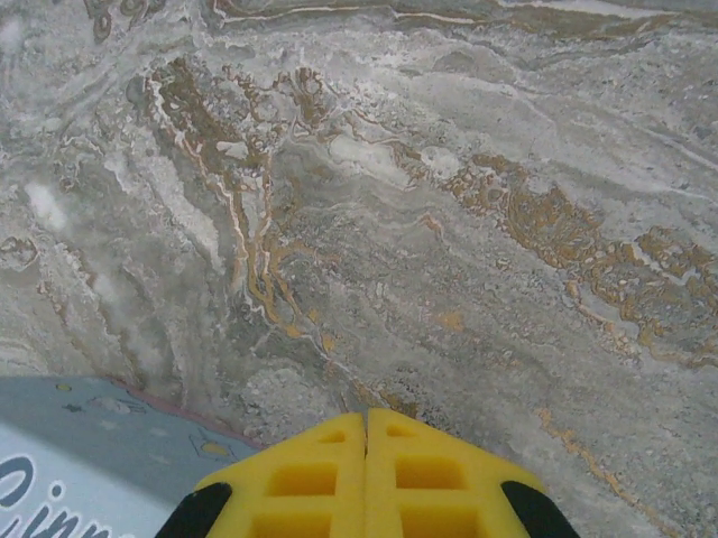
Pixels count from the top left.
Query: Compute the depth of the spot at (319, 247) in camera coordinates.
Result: 18.2 cm
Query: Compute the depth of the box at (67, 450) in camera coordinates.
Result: 10.3 cm
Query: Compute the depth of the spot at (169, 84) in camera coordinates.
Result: 21.4 cm
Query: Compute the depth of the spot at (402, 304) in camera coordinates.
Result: 17.1 cm
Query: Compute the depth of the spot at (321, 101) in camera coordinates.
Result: 19.8 cm
